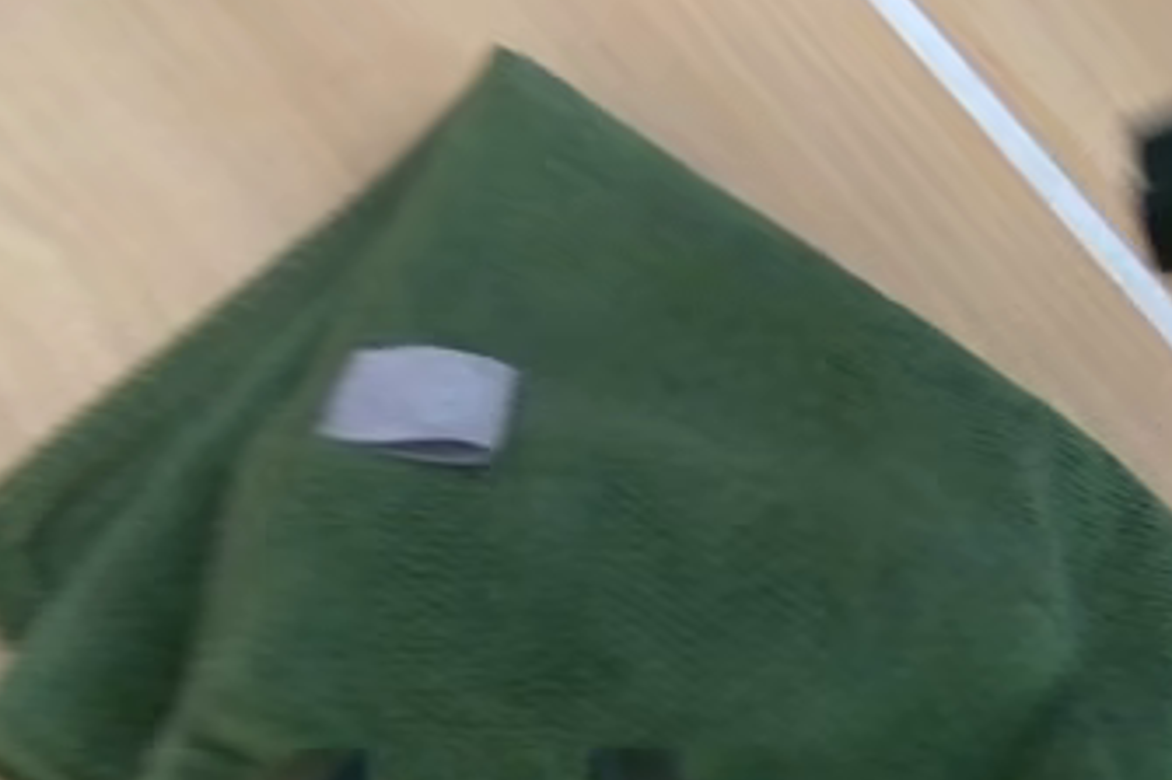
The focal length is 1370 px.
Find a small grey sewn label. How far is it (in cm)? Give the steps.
Pixel: (411, 400)
Edges: (338, 385), (506, 419)
Size in the image = sqrt((506 - 338)^2 + (419 - 385)^2) = 171 px
Actual size: about 3.1 cm
Depth = focal length * actual size / size in the image = 1370 * 3.1 / 171 = 24.8 cm
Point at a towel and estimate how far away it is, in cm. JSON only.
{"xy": [767, 540], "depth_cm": 25.7}
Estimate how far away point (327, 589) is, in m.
0.229
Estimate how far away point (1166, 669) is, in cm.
28.0
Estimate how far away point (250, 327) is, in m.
0.264
